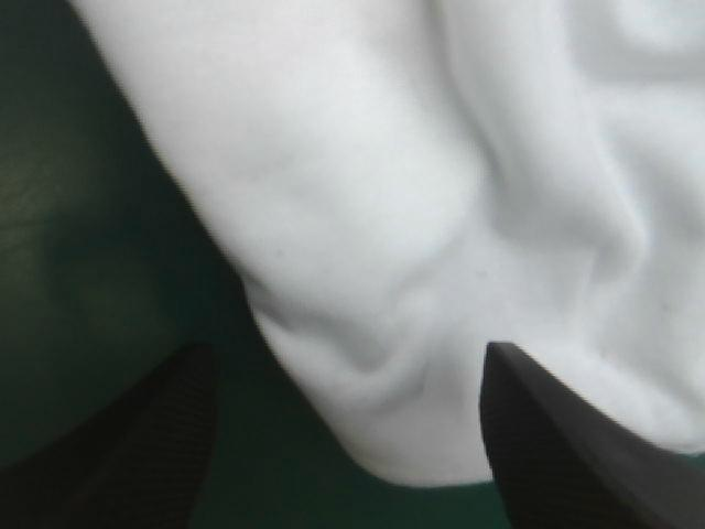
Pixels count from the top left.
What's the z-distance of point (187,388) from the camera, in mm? 100
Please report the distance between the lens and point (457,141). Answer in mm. 120
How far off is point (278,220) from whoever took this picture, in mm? 109
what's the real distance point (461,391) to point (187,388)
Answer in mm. 71
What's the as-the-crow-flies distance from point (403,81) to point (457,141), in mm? 18
